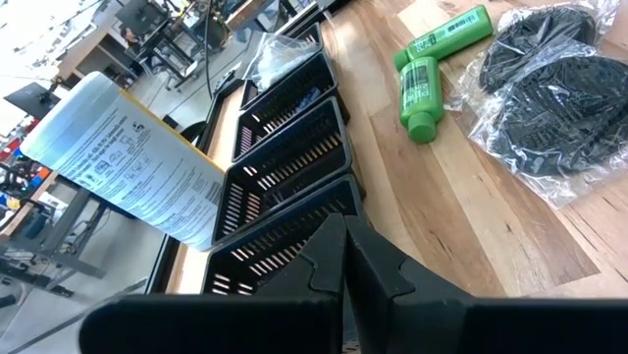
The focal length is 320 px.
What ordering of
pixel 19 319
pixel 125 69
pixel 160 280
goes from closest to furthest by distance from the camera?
pixel 160 280 → pixel 19 319 → pixel 125 69

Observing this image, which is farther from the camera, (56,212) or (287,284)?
(56,212)

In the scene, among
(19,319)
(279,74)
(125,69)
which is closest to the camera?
(279,74)

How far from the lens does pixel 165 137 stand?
34.4 centimetres

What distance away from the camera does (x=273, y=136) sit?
14.00 inches

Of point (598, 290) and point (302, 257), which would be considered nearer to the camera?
point (302, 257)

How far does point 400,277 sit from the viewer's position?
63 mm

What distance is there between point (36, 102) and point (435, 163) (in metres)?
4.335

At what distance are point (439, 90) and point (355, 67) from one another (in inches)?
7.40

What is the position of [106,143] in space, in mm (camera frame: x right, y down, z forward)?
(-201, -35, 301)

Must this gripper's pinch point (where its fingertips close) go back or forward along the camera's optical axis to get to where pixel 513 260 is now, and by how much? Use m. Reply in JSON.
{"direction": "forward", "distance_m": 0.072}

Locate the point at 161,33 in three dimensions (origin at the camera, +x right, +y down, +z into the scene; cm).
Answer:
(-243.7, -229.1, 496.3)

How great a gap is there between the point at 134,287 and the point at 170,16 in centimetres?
442.9

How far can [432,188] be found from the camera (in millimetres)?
247

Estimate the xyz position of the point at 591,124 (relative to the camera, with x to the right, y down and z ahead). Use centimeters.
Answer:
(17.0, -3.4, 19.4)

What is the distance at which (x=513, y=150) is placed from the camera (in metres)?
0.216

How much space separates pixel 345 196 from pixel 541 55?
18.9 centimetres

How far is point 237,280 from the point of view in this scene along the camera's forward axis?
298mm

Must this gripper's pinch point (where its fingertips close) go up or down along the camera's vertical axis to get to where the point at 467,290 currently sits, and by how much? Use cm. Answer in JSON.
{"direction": "down", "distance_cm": 4.7}

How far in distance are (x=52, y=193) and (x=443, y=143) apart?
367.0cm

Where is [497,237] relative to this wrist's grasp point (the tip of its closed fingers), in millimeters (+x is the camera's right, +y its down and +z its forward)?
(102, 17, 85)

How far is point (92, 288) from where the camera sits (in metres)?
2.896

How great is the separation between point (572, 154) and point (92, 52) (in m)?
5.972

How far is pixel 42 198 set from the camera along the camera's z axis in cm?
281.0

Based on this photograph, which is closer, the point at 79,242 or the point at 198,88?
the point at 79,242

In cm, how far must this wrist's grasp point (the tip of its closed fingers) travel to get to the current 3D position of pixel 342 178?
12.8

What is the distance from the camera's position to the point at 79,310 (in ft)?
9.094
